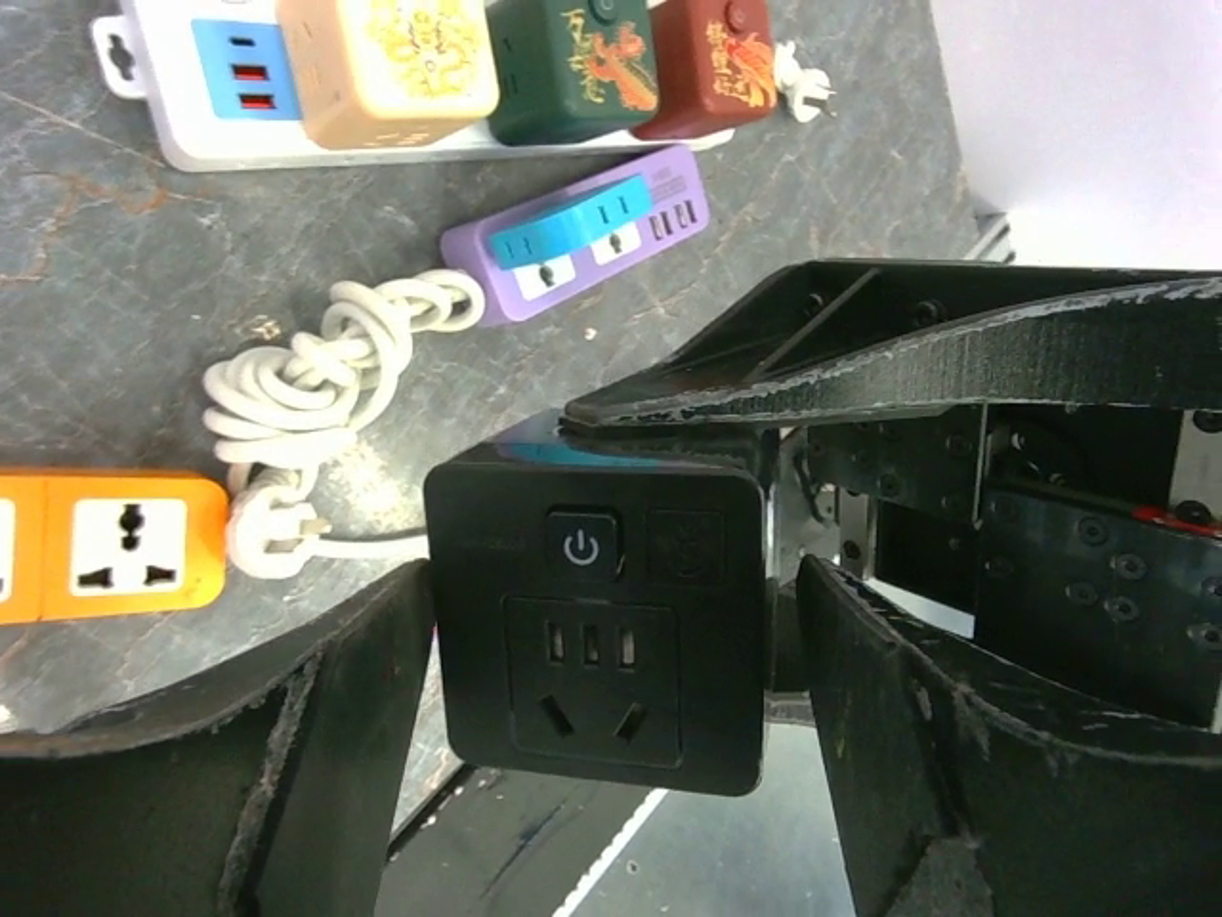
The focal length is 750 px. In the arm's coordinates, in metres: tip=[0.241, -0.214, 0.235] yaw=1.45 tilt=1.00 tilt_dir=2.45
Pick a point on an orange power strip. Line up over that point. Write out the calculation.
Orange power strip: pixel (96, 543)
Spot straight below the gripper: (613, 554)
Gap right in the image ≈ -0.071 m
Gap up in the image ≈ -0.018 m
Image right, in the arm's axes = (cos(yaw), sin(yaw)) = (cos(1.45), sin(1.45)) = (0.121, 0.993)
Image up, in the arm's axes = (-sin(yaw), cos(yaw)) = (-0.993, 0.121)
Move = gap right · image right + gap up · image up = -0.071 · (0.121, 0.993) + (-0.018) · (-0.993, 0.121) = (0.009, -0.073) m
Goal = tip + move = (0.241, -0.214) + (0.009, -0.073) = (0.250, -0.287) m
Length of the move = √(0.009² + (-0.073)²) = 0.074 m
Lined up already (within 0.02 m)? 0.074 ≥ 0.02, so no
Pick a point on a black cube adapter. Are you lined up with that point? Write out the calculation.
Black cube adapter: pixel (600, 593)
Spot straight below the gripper: (613, 554)
Gap right in the image ≈ -0.016 m
Gap up in the image ≈ -0.001 m
Image right, in the arm's axes = (cos(yaw), sin(yaw)) = (cos(1.45), sin(1.45)) = (0.121, 0.993)
Image up, in the arm's axes = (-sin(yaw), cos(yaw)) = (-0.993, 0.121)
Move = gap right · image right + gap up · image up = -0.016 · (0.121, 0.993) + (-0.001) · (-0.993, 0.121) = (-0.001, -0.016) m
Goal = tip + move = (0.241, -0.214) + (-0.001, -0.016) = (0.240, -0.230) m
Length of the move = √((-0.001)² + (-0.016)²) = 0.016 m
Lined up (within 0.02 m)? 0.016 < 0.02, so yes
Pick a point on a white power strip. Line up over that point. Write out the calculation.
White power strip: pixel (201, 142)
Spot straight below the gripper: (613, 554)
Gap right in the image ≈ -0.032 m
Gap up in the image ≈ 0.124 m
Image right, in the arm's axes = (cos(yaw), sin(yaw)) = (cos(1.45), sin(1.45)) = (0.121, 0.993)
Image up, in the arm's axes = (-sin(yaw), cos(yaw)) = (-0.993, 0.121)
Move = gap right · image right + gap up · image up = -0.032 · (0.121, 0.993) + 0.124 · (-0.993, 0.121) = (-0.127, -0.017) m
Goal = tip + move = (0.241, -0.214) + (-0.127, -0.017) = (0.114, -0.231) m
Length of the move = √((-0.127)² + (-0.017)²) = 0.128 m
Lined up already (within 0.02 m)? 0.128 ≥ 0.02, so no
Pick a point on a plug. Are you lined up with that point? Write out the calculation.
Plug: pixel (392, 75)
Spot straight below the gripper: (613, 554)
Gap right in the image ≈ 0.015 m, after correcting for the viewing angle (in raw pixels, the point is left of the landing spot)
Gap up in the image ≈ 0.140 m
Image right, in the arm's axes = (cos(yaw), sin(yaw)) = (cos(1.45), sin(1.45)) = (0.121, 0.993)
Image up, in the arm's axes = (-sin(yaw), cos(yaw)) = (-0.993, 0.121)
Move = gap right · image right + gap up · image up = 0.015 · (0.121, 0.993) + 0.140 · (-0.993, 0.121) = (-0.137, 0.032) m
Goal = tip + move = (0.241, -0.214) + (-0.137, 0.032) = (0.104, -0.182) m
Length of the move = √((-0.137)² + 0.032²) = 0.141 m
Lined up (within 0.02 m)? 0.141 ≥ 0.02, so no
